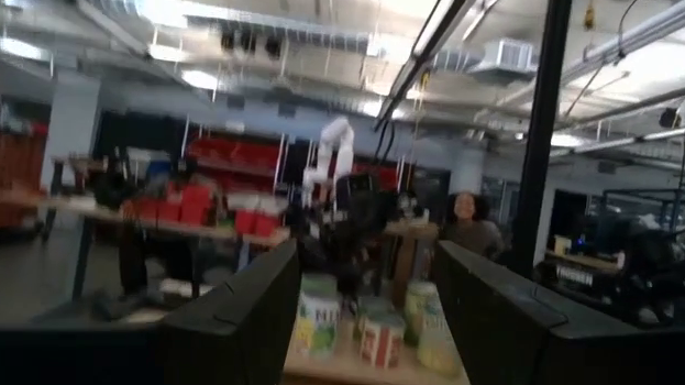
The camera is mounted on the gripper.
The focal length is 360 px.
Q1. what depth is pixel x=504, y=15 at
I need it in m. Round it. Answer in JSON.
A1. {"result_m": 3.3}

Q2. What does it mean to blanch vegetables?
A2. Boil them briefly, then chill in ice water.

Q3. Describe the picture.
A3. A blurry view from a gripper shows several cans on a table in a large workshop, with a person, a white robot arm and red bins in the background.

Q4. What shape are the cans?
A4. The cans are cylindrical.

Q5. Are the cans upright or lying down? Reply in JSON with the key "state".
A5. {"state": "upright"}

